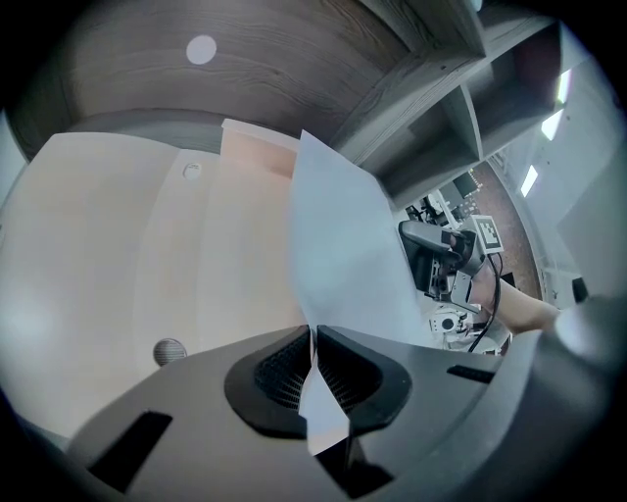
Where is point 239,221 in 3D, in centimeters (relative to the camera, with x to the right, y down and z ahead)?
(-8.1, -3.5, 15.2)

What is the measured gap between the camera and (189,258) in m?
0.114

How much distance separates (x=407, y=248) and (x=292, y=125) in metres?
0.330

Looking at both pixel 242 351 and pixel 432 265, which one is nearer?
pixel 242 351

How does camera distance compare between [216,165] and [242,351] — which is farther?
[216,165]

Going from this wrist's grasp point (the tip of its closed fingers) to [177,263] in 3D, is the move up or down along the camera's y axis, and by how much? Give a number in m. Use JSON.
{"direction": "up", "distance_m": 0.044}

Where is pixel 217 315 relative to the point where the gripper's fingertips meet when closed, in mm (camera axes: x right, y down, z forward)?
(-93, 2, 2)

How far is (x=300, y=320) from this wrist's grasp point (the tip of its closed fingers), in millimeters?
50

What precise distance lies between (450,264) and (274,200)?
10.70 inches

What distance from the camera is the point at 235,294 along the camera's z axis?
0.127 meters

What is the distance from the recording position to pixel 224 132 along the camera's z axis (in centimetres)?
13.3

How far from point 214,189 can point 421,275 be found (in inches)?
12.60

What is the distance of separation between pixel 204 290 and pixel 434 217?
3.080 m

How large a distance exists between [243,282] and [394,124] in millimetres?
301

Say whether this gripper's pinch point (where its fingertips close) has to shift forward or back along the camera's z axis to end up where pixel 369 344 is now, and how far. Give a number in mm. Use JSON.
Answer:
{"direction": "back", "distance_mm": 36}

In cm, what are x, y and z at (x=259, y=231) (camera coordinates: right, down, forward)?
(-6.1, -2.3, 16.0)

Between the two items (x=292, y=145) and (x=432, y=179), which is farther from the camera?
(x=432, y=179)

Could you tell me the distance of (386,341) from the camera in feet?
0.243

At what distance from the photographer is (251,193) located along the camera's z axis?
0.170m

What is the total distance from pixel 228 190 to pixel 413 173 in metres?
0.483

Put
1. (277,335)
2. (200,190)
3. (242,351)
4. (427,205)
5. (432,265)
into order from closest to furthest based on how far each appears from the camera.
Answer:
(242,351), (277,335), (200,190), (432,265), (427,205)

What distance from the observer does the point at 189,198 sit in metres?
0.128

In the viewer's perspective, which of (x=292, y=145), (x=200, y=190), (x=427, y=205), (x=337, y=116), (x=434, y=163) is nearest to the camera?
(x=200, y=190)

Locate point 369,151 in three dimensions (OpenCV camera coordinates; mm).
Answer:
(96, -172, 214)

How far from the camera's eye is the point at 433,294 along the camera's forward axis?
0.648 feet

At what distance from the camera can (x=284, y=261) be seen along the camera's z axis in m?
0.164

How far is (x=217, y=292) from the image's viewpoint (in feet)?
0.389
